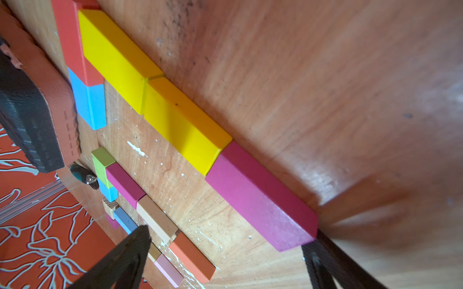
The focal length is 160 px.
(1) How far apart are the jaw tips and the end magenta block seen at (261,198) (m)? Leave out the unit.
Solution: 0.030
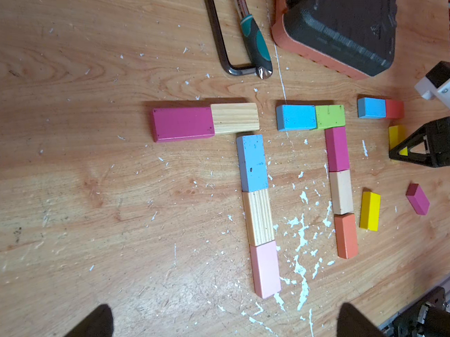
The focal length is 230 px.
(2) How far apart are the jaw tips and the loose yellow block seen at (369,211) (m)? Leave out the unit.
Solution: 0.363
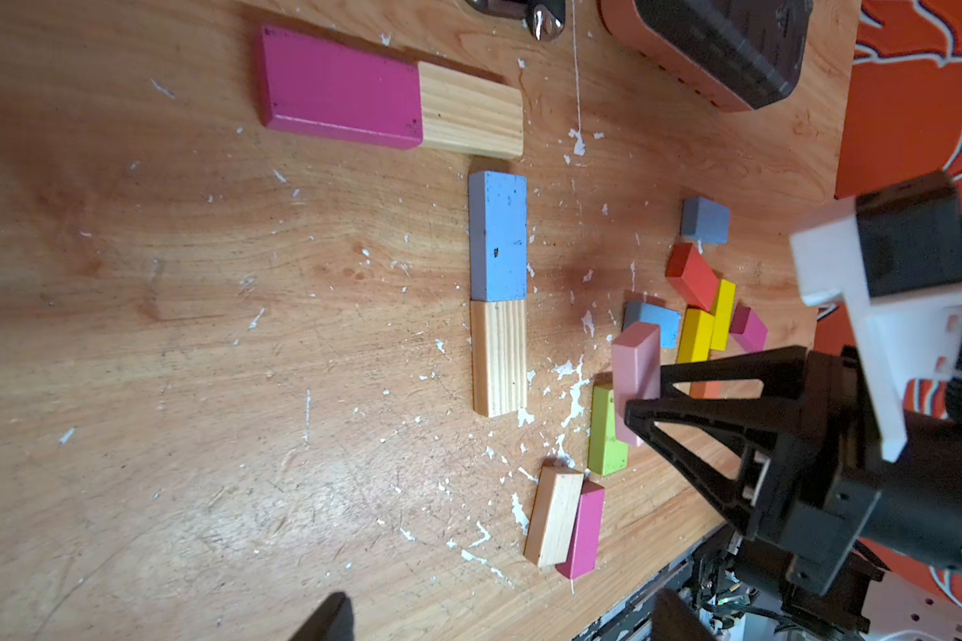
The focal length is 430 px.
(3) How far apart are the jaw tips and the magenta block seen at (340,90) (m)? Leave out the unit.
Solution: 0.174
